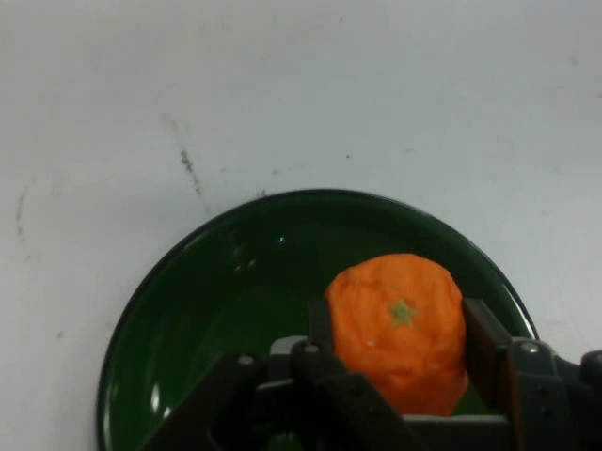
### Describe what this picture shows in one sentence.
A black gripper is holding a bumpy orange object with a small green mark on top over a dark green round plate on a scuffed white surface.

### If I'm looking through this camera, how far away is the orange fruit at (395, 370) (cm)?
roughly 15.4 centimeters

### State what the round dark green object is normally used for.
It looks like a plate, which is normally used for holding or serving food.

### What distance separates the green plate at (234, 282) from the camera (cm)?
roughly 32.5 centimeters

